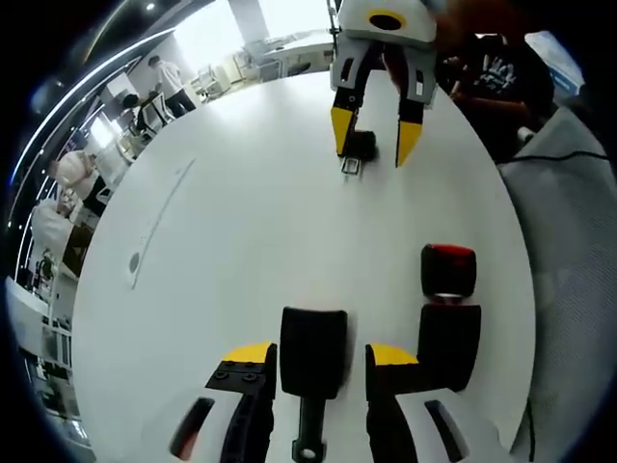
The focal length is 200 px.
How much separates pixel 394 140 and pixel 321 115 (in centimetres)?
14.3

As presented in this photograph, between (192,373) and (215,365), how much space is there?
0.128ft

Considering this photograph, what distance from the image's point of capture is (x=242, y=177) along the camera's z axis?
268mm

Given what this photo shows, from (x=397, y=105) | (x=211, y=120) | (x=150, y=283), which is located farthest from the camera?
(x=211, y=120)

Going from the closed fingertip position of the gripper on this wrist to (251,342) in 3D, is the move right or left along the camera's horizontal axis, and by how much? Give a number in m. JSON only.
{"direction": "left", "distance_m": 0.065}

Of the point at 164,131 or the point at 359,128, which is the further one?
the point at 164,131

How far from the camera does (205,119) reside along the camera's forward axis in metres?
0.436

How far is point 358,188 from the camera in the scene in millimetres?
221

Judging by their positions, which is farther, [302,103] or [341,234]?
[302,103]

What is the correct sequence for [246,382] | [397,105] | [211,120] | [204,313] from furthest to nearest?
1. [211,120]
2. [397,105]
3. [204,313]
4. [246,382]

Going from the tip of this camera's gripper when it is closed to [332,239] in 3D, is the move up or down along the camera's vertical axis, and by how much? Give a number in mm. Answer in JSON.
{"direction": "up", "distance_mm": 63}

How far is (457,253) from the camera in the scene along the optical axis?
140mm

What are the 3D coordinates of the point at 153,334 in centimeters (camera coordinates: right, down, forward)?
(-21.6, 12.0, 18.5)

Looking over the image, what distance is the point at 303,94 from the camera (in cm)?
37.1

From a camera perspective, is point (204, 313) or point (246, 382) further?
point (204, 313)

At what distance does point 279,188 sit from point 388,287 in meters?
0.170

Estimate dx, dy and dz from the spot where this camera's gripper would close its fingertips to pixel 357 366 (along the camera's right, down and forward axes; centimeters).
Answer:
(3.0, 4.2, 2.8)

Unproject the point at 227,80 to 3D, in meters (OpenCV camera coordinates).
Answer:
(-1.801, -3.278, 2.799)

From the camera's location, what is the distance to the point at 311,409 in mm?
124

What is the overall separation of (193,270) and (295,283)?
0.439ft

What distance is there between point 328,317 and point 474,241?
17.0cm

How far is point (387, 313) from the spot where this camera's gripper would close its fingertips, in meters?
0.071

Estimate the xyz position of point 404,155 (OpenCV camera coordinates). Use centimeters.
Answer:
(8.1, -8.1, 16.3)

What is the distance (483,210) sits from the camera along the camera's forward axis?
179 mm

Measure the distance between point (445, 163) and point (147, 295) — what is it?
0.456 meters

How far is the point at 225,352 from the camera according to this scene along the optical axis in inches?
6.52

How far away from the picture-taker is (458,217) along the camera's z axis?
7.19 inches
